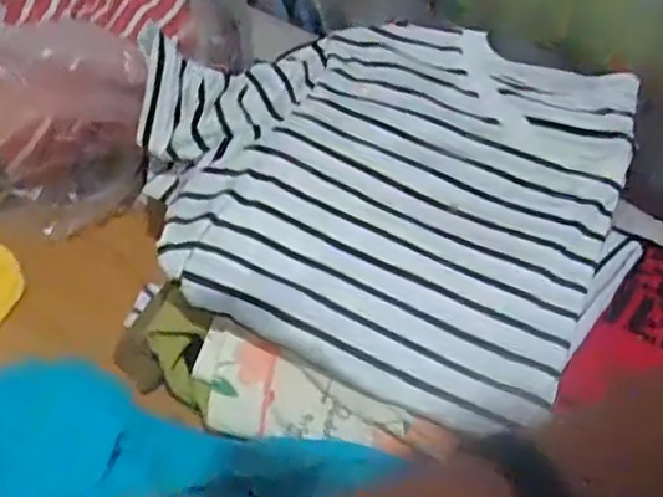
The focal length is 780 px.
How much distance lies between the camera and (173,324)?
0.493 m

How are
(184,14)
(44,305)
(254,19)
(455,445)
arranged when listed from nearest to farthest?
(455,445) < (44,305) < (184,14) < (254,19)

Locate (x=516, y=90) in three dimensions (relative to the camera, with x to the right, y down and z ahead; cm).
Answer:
(13.5, -11.5, 56.7)

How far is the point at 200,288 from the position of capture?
44.8 centimetres

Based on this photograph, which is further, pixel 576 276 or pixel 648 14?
pixel 648 14

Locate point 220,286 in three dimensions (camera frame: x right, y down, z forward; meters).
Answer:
(-0.063, 0.022, 0.448)

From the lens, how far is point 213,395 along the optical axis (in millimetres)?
474

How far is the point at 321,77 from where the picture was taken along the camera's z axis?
553 mm

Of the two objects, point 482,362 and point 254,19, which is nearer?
point 482,362

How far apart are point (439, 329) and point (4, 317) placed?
31.5cm

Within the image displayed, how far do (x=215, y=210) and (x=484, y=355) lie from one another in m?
0.184

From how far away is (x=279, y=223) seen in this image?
473 mm

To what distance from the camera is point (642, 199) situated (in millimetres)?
660

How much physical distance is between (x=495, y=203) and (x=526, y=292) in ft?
0.210

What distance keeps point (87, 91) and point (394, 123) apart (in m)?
0.219

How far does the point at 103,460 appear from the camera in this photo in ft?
1.488

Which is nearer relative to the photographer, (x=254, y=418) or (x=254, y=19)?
(x=254, y=418)

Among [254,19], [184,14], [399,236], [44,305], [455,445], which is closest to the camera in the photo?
[455,445]

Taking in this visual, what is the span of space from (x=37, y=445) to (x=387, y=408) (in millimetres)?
204

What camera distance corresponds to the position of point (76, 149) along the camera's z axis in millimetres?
574

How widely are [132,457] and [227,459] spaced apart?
0.182 ft

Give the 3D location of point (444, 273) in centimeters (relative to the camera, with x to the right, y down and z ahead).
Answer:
(7.1, 1.6, 48.2)

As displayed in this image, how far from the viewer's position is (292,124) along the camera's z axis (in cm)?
51.4
